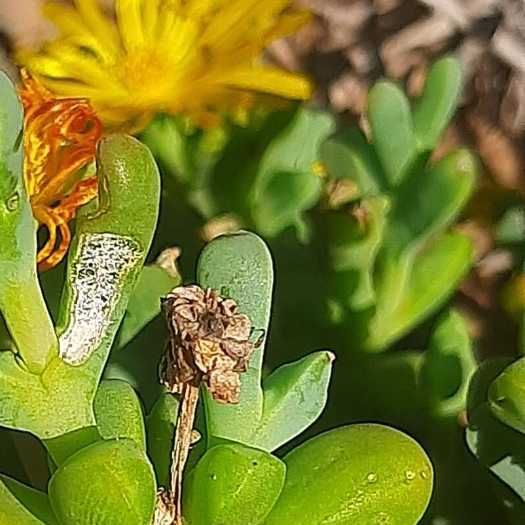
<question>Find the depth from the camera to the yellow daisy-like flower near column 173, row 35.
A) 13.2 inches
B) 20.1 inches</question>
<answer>A) 13.2 inches</answer>
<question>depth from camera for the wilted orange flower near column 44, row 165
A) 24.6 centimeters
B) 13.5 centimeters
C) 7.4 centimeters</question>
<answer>A) 24.6 centimeters</answer>
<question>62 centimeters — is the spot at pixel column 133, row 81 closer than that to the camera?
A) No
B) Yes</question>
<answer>B) Yes</answer>
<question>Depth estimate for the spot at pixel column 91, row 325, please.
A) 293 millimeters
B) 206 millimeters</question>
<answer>B) 206 millimeters</answer>
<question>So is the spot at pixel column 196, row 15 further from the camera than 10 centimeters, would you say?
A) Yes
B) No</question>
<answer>A) Yes</answer>
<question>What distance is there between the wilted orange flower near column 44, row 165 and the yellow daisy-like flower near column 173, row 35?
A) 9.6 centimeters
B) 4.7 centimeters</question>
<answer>A) 9.6 centimeters</answer>
